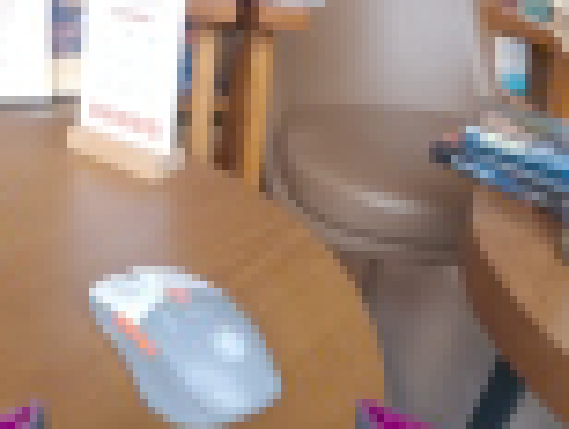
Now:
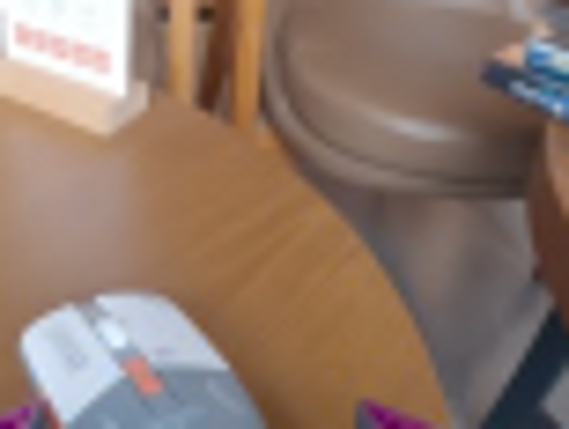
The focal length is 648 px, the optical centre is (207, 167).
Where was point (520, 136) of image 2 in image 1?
[472, 209]
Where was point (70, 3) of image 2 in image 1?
[132, 87]
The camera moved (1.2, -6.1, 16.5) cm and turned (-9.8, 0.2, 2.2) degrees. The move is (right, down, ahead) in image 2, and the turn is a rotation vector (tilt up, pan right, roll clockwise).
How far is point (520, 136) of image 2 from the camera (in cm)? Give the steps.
In image 1: (472, 209)
Lens distortion: too large to triangulate
Depth by eye ≈ 62.7 cm
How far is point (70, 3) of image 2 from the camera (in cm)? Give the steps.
In image 1: (132, 87)
Lens distortion: too large to triangulate
Depth by eye ≈ 36.3 cm
